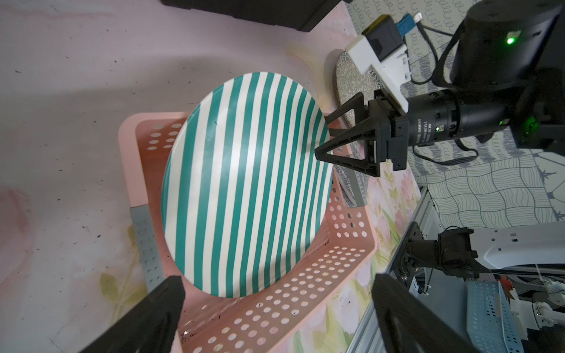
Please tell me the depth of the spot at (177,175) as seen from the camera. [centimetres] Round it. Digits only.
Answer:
17
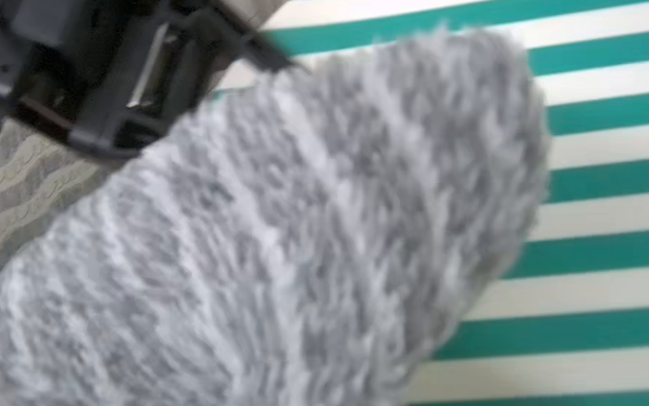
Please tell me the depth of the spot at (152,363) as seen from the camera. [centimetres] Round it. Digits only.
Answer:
8
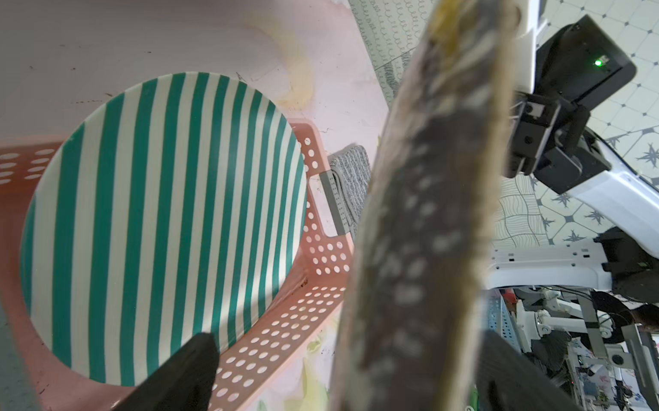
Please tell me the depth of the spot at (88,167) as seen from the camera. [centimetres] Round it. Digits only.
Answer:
18
